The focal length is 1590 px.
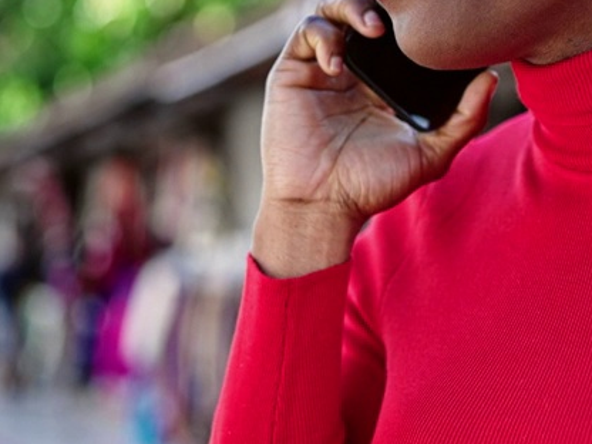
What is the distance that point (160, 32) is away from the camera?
20184 mm

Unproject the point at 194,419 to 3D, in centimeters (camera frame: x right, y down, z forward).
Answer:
(-69, 134, 1097)

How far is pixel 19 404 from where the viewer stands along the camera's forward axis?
66.2 ft

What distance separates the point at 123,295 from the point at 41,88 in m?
8.19

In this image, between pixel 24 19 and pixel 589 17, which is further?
pixel 24 19

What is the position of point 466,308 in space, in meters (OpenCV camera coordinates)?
(0.16, 0.08, 1.54)

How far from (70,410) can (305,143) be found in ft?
57.5

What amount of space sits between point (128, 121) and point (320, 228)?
15047 mm

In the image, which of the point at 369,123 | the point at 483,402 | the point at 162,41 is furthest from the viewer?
the point at 162,41

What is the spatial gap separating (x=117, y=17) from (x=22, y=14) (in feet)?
3.73

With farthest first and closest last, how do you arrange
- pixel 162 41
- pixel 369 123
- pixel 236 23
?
pixel 162 41, pixel 236 23, pixel 369 123

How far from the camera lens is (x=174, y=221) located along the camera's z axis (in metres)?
15.1

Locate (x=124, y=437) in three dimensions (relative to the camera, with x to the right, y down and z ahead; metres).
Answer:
(-1.62, 2.04, 15.34)

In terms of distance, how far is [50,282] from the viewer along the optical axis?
19294mm

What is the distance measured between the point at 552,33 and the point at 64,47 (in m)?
18.8

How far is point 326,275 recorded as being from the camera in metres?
1.60

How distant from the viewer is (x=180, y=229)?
1488 cm

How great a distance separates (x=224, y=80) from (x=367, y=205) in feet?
34.2

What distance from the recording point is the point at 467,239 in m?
1.61

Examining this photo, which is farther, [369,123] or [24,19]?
[24,19]

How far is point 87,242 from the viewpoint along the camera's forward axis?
16.2 metres

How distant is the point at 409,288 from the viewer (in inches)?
64.5
